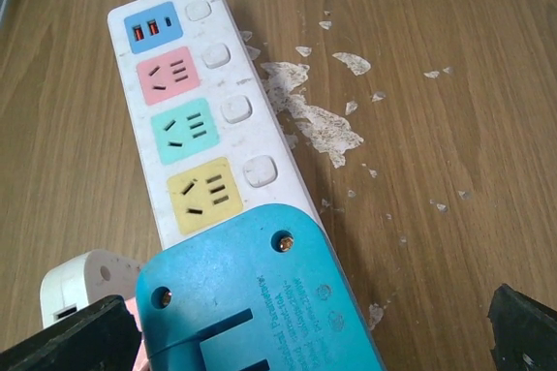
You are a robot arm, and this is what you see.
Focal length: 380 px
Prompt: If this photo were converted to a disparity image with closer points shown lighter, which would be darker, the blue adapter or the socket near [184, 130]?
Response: the socket

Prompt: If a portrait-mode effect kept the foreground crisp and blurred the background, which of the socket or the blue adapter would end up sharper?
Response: the blue adapter

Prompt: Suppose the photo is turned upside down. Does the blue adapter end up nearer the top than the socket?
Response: yes

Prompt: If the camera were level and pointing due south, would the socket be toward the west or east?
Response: east

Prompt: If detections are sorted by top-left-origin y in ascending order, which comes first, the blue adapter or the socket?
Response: the socket

